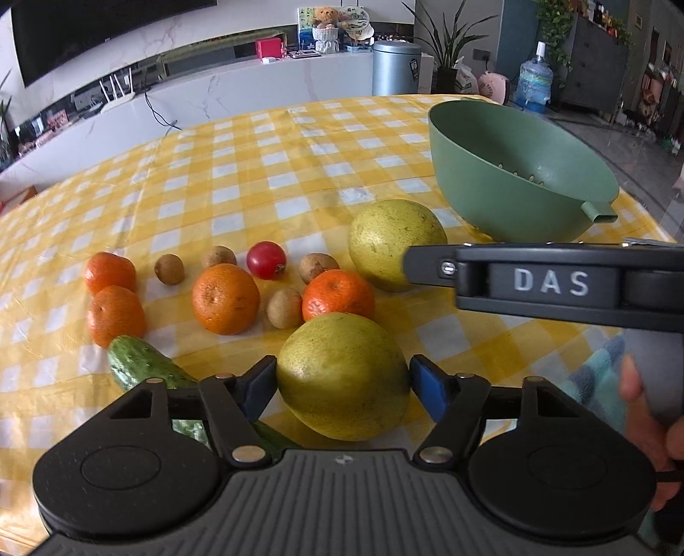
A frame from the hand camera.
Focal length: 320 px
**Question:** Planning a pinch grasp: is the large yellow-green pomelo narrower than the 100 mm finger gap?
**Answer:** yes

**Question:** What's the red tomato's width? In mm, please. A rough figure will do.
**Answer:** around 30 mm

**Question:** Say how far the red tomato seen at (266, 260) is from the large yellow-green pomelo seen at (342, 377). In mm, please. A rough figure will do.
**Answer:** around 128 mm

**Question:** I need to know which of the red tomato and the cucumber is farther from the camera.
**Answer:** the red tomato

